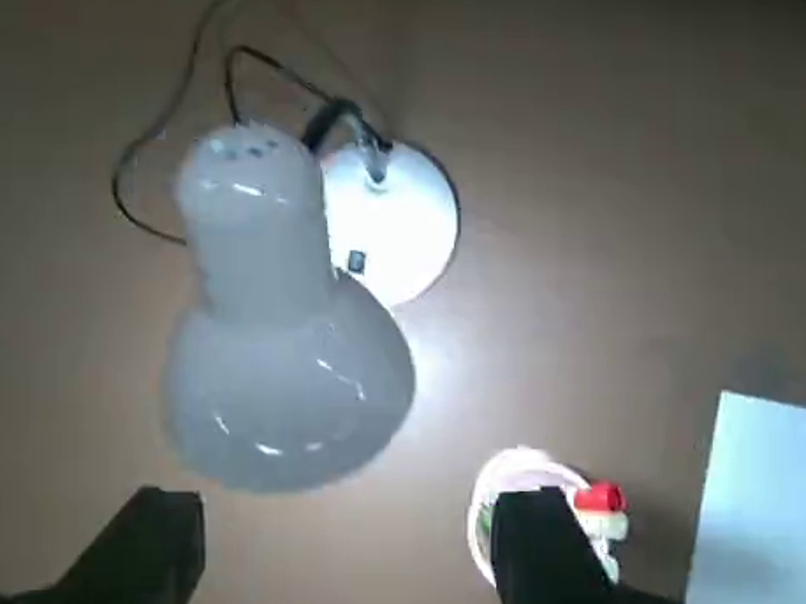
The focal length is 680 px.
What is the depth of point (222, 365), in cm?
25.3
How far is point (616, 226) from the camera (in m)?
0.546
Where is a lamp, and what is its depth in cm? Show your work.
Position in the image: (291, 368)
Opposite edges: (283, 490), (303, 147)
Size in the image = √((303 − 283)² + (490 − 147)²) = 344 px
True size ≈ 12.8 cm
Distance = focal length × true size / size in the image = 680 × 12.8 / 344 = 25.3 cm
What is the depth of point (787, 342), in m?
0.524
